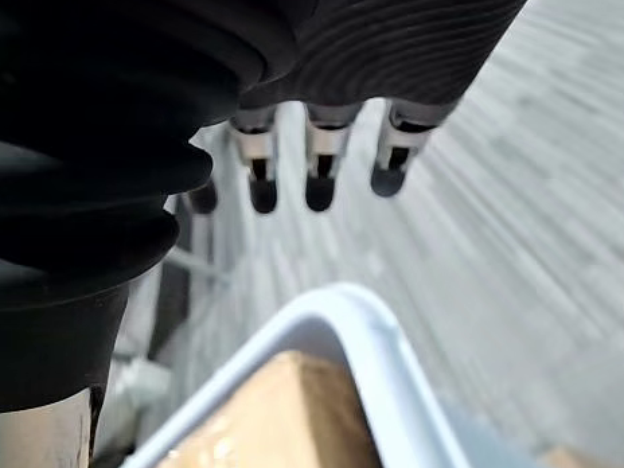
Prompt: Between the spot at pixel <254, 65> and the spot at pixel <525, 217>, how much farther out is the latter? Answer in a sentence.
Response: With the spot at pixel <254, 65> set to zero depth, the spot at pixel <525, 217> sits at 631 mm.

Prompt: Between the spot at pixel <236, 432> and the spot at pixel <431, 299>, how much farther out is the latter? Answer in a sentence.
Response: With the spot at pixel <236, 432> set to zero depth, the spot at pixel <431, 299> sits at 521 mm.

Prompt: Between the spot at pixel <309, 194> and the spot at pixel <584, 425>, how much farther out is the latter? Answer in a sentence.
Response: With the spot at pixel <309, 194> set to zero depth, the spot at pixel <584, 425> sits at 331 mm.

Prompt: How far into the scene is the spot at pixel <543, 355>, counting from the camera? Answer in a sentence.
Response: The spot at pixel <543, 355> lies at roughly 575 mm from the camera.

Prompt: Next, the distance between the spot at pixel <584, 425> and the spot at pixel <431, 299>. Answer in a sentence.
Response: The distance of the spot at pixel <584, 425> from the spot at pixel <431, 299> is about 285 mm.

